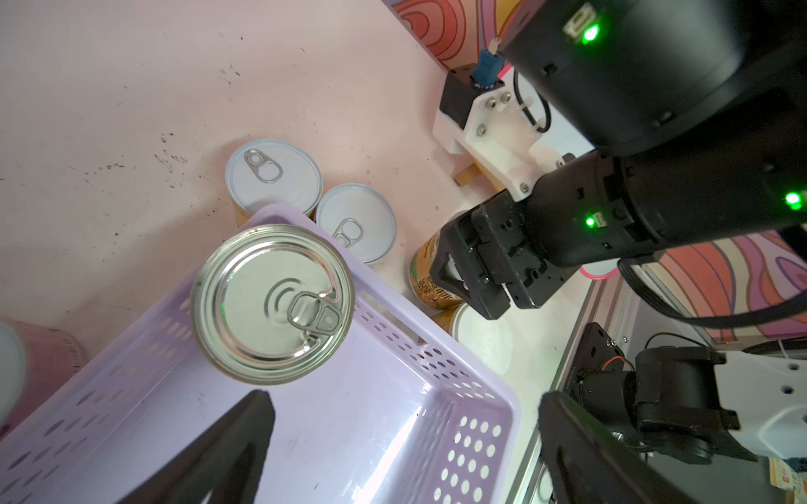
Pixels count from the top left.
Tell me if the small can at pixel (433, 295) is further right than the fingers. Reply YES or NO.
YES.

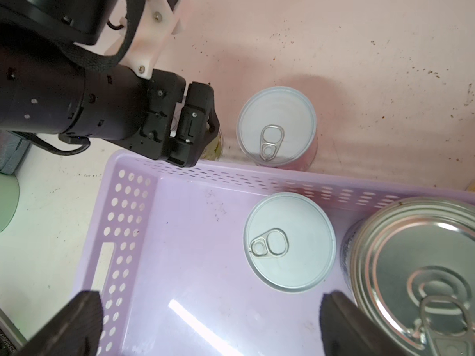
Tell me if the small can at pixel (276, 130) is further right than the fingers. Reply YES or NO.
YES.

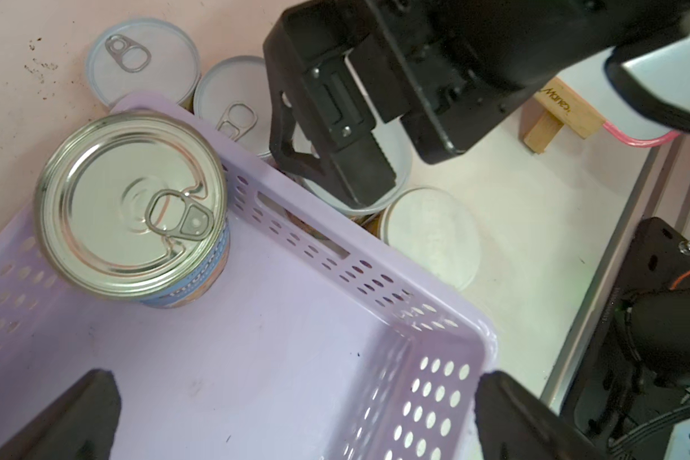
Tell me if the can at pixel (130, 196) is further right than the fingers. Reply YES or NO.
NO.

